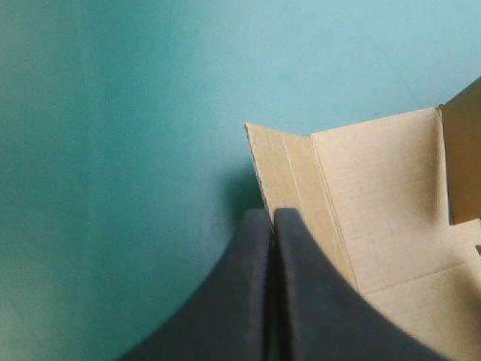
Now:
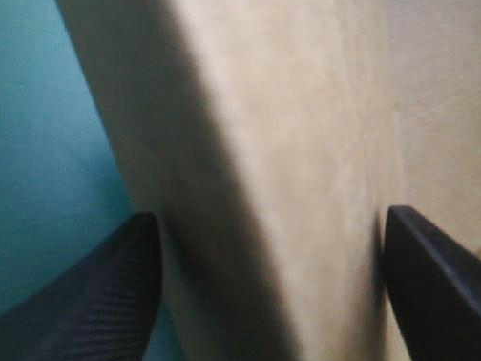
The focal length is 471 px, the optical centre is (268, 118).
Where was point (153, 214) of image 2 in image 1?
on the gripper
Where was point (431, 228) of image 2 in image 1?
on the gripper
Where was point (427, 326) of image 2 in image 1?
on the gripper
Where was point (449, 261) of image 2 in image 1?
on the gripper
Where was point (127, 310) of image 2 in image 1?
on the gripper
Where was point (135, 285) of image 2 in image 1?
on the gripper
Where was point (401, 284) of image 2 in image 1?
on the gripper
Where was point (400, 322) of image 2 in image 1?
on the gripper
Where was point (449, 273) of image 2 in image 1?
on the gripper
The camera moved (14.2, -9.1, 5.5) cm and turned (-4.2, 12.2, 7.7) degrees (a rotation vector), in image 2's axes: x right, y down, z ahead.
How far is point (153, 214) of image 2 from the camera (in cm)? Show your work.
In image 1: it moves with the camera, so can't triangulate
Depth by eye: about 11.5 cm
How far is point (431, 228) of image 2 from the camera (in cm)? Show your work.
In image 1: it moves with the camera, so can't triangulate
Depth by eye: about 10.2 cm
